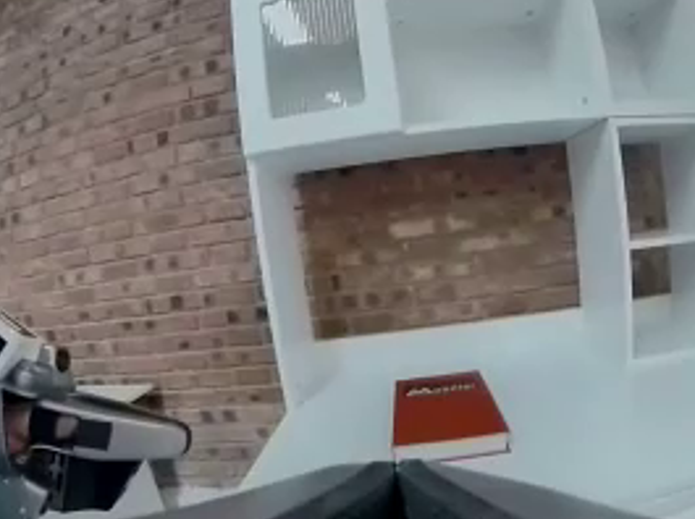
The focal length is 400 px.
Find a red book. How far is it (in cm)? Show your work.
Position in the image: (449, 418)
Edge pixels: (394, 416), (502, 416)
Size in pixels = 502 - 394 = 108 px
Real size ≈ 17.4 cm
Depth = focal length · real size / size in pixels = 400 · 17.4 / 108 = 64.4 cm
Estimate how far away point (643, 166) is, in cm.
97.3
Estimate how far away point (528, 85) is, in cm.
90.7
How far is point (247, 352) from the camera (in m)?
1.08
